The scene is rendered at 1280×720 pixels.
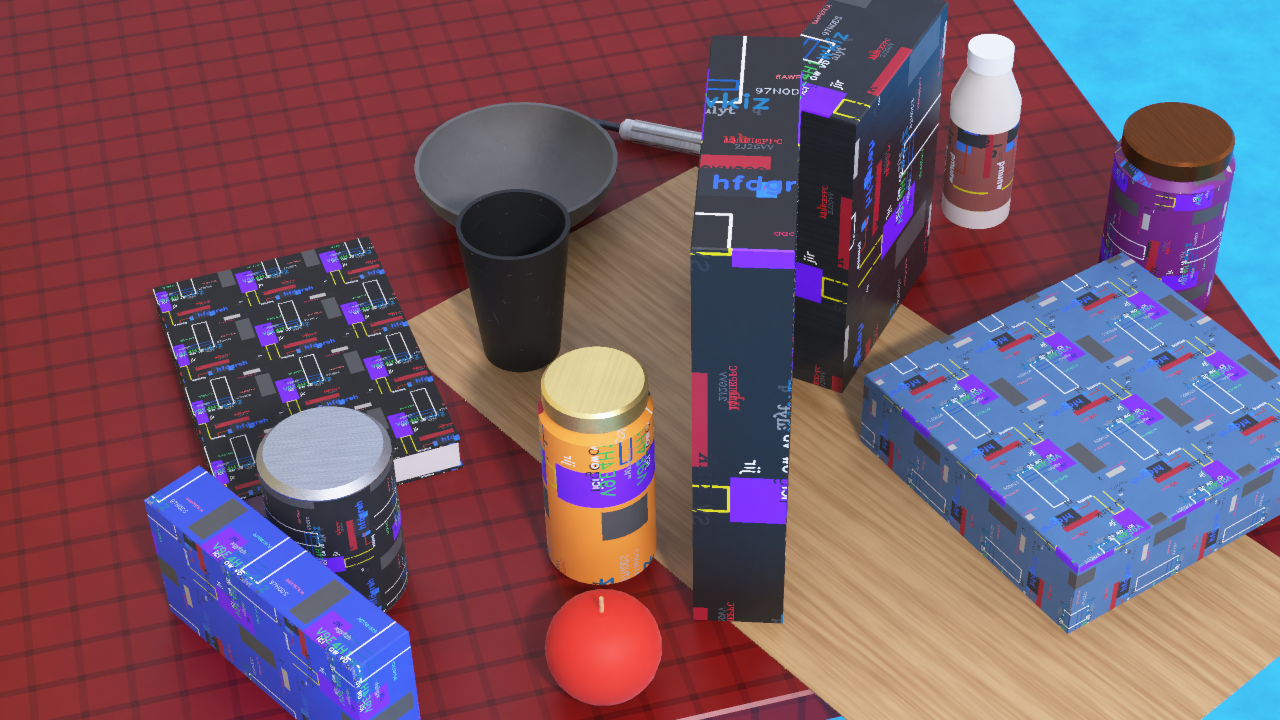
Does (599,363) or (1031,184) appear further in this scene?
(1031,184)

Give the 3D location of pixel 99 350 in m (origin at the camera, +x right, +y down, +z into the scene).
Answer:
(-0.352, -0.006, 1.438)

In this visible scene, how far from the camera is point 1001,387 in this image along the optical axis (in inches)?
51.53

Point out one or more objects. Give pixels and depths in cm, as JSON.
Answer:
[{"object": "jar", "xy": [598, 465], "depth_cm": 120.2}]

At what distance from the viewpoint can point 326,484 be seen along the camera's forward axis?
1.18 meters

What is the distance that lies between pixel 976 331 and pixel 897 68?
17.2 centimetres

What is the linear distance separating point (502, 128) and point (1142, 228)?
0.46 m

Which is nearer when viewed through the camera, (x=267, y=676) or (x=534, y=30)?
(x=267, y=676)

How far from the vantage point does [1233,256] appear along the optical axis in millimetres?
2652

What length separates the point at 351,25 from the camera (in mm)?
1720

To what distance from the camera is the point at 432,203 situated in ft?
4.87

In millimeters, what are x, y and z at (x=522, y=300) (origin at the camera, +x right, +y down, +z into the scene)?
(-73, -37, 1364)

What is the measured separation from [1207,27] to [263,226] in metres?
1.85

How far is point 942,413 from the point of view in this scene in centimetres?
129.3

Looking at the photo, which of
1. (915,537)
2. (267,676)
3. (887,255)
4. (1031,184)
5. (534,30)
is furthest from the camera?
(534,30)

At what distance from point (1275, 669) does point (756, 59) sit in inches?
48.16

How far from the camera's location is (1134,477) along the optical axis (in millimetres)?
1250

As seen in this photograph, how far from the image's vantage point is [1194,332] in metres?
1.34
